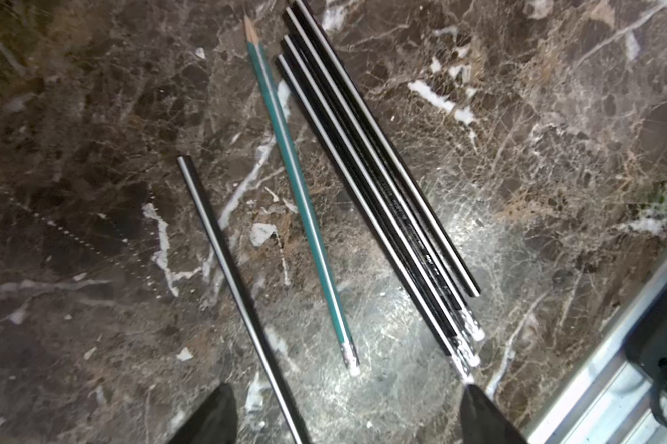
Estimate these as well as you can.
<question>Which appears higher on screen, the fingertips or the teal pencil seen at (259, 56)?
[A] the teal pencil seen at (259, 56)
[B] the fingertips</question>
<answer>A</answer>
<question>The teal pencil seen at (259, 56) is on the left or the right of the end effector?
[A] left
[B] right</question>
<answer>A</answer>
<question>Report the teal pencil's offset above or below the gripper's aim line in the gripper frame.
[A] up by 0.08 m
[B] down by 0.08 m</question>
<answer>A</answer>
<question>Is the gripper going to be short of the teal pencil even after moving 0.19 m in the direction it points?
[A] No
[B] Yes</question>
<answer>A</answer>
